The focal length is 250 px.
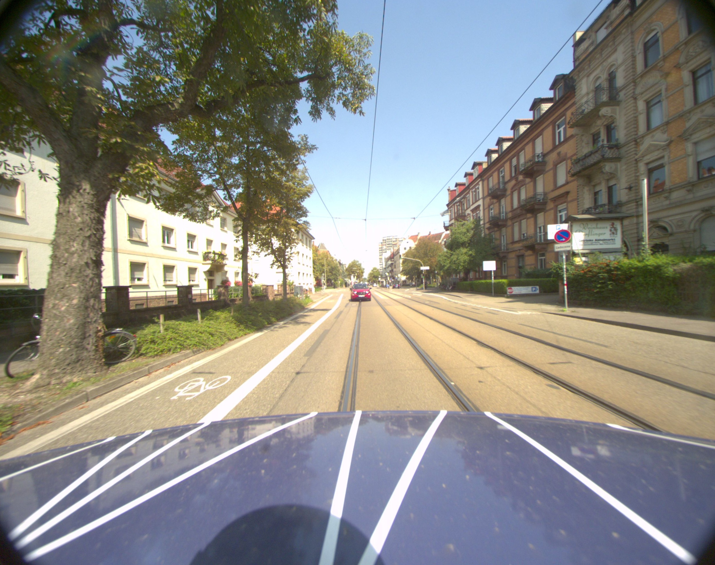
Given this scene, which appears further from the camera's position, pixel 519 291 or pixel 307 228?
pixel 519 291

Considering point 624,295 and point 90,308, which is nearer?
point 90,308

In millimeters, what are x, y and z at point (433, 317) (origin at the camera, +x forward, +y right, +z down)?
(11962, 3559, 1559)

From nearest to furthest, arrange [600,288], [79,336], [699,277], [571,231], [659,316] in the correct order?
[79,336] → [699,277] → [659,316] → [600,288] → [571,231]

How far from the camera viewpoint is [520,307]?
1474 centimetres

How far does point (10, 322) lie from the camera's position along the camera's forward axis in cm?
695

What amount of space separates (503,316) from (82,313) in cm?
1364

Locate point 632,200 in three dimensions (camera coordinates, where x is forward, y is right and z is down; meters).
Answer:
(15.50, 16.86, -5.24)

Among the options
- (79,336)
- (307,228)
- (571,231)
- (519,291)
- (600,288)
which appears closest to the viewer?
(79,336)

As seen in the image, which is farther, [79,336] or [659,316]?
[659,316]

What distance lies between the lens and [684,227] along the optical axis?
13.1 meters

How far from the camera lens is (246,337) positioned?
332 inches

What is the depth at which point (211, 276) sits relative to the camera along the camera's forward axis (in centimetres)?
2568

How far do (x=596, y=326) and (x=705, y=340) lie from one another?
2.62 meters

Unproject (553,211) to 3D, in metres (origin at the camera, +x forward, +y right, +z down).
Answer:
(21.97, 17.04, -6.44)

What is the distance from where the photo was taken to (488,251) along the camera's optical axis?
28830 millimetres

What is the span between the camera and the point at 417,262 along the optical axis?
208 ft

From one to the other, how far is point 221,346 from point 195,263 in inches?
763

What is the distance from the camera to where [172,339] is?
614 cm

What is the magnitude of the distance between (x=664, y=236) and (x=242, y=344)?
858 inches

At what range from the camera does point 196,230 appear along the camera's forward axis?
75.6 feet

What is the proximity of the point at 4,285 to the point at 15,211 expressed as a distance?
10.9ft

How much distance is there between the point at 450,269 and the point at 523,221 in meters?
8.73
